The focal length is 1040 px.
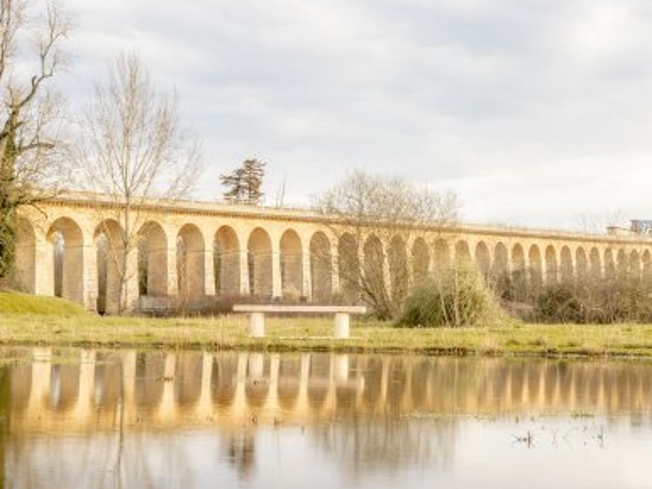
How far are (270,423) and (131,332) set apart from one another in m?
13.9

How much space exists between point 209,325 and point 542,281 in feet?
58.8

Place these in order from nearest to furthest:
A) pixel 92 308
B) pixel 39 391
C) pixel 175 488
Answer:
pixel 175 488 → pixel 39 391 → pixel 92 308

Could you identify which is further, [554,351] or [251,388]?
[554,351]

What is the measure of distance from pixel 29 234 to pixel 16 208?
28.4 ft

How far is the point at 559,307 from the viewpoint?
1367 inches

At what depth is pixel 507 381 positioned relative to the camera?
47.5ft

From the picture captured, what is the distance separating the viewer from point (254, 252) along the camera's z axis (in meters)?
64.3

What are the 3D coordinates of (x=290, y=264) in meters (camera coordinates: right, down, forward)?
(-2.27, 1.30, 66.36)

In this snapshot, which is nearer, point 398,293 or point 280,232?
point 398,293

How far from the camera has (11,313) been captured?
33.8m

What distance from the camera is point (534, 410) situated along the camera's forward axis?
1130cm

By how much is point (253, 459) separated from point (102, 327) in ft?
60.3

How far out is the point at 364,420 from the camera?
1006cm

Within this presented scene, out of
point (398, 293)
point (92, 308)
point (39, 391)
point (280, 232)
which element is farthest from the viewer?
point (280, 232)

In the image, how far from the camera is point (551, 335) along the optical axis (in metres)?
23.7

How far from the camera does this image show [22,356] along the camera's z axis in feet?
56.7

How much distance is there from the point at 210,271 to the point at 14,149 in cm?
2026

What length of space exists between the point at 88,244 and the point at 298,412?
140ft

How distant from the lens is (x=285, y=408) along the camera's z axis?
10971 millimetres

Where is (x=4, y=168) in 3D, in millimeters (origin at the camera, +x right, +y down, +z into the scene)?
(-12145, -2875, 39074)

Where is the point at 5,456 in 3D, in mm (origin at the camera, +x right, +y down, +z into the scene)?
(-2330, 1541, 7545)

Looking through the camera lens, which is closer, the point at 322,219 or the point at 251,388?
the point at 251,388
